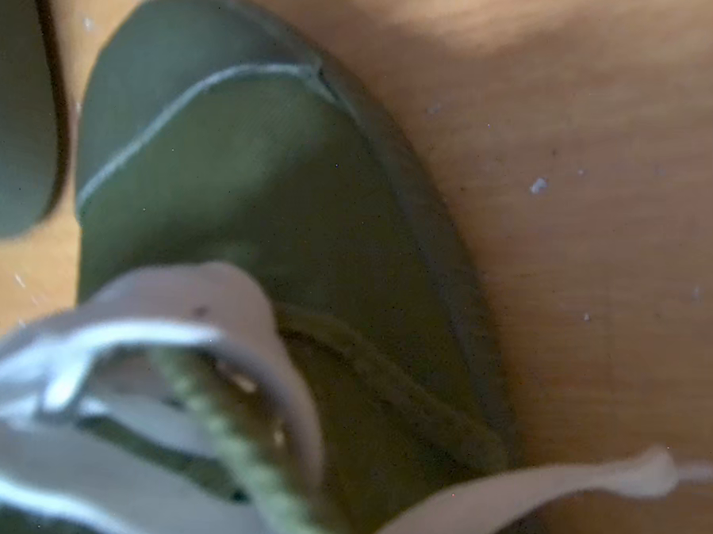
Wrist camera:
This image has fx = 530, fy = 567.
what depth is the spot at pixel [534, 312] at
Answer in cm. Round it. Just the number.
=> 12
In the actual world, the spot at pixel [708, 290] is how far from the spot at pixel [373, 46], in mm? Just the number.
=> 106
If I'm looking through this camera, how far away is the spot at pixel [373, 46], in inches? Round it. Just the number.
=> 6
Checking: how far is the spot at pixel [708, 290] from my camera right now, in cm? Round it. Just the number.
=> 10
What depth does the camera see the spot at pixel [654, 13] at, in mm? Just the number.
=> 107
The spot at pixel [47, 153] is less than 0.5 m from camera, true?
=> yes
